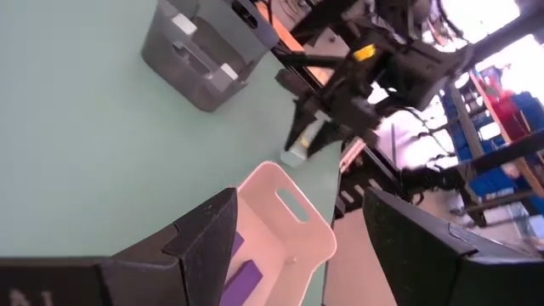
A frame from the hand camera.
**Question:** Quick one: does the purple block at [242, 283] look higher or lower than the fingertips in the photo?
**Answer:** lower

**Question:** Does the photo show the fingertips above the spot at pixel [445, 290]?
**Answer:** yes

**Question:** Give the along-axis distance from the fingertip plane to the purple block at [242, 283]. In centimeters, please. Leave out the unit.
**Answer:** 13.1

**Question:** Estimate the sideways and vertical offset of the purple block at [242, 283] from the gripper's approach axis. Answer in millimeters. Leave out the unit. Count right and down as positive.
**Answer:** (-44, 172)

